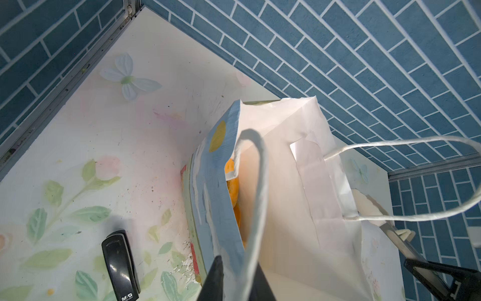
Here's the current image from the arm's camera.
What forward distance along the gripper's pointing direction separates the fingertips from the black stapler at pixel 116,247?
I'd say 4.9 in.

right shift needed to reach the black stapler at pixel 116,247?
no

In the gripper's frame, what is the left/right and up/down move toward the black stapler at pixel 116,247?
Go 7.2 in left and 5.4 in down.

